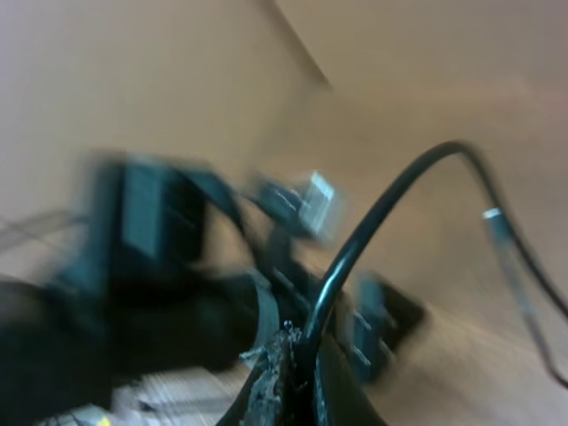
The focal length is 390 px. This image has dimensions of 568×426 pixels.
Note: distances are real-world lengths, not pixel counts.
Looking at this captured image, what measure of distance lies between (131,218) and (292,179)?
23.47 inches

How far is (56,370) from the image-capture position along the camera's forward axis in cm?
17.1

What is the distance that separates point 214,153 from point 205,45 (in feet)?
0.715

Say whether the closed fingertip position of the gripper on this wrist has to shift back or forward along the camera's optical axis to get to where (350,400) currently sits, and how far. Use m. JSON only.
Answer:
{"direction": "back", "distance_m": 0.034}

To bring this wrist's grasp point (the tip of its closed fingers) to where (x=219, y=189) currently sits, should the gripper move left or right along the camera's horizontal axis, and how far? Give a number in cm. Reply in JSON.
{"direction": "left", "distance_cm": 4.2}

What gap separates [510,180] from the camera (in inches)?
18.59

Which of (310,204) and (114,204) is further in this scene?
(310,204)

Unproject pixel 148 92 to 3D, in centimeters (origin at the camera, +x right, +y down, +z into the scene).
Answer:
(-25.5, -22.8, 74.6)

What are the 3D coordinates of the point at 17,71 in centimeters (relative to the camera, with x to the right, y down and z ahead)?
(-42.0, -22.4, 63.4)

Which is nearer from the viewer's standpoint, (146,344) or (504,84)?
(146,344)

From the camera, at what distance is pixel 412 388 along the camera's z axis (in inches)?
16.25

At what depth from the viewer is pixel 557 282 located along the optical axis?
0.376 meters

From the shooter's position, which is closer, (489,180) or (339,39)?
(489,180)

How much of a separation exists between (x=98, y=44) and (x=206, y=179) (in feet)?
2.014

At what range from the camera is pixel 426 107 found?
25.54 inches

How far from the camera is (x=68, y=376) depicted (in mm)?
174

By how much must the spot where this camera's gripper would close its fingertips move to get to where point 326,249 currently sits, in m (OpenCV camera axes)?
(0.061, 0.024, 0.521)

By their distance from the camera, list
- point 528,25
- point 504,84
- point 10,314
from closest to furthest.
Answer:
point 10,314
point 528,25
point 504,84

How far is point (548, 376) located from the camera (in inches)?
13.34

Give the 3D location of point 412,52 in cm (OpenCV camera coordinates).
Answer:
(22.0, -27.4, 63.8)

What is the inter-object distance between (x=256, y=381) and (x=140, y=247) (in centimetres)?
14.4

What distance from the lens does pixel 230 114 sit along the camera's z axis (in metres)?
0.847

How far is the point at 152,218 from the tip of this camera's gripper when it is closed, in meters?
0.130

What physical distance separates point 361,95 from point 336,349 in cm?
78.2

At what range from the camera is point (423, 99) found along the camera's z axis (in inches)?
26.11

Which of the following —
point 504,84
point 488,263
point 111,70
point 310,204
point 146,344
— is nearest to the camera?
point 146,344

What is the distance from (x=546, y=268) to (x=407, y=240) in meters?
0.174
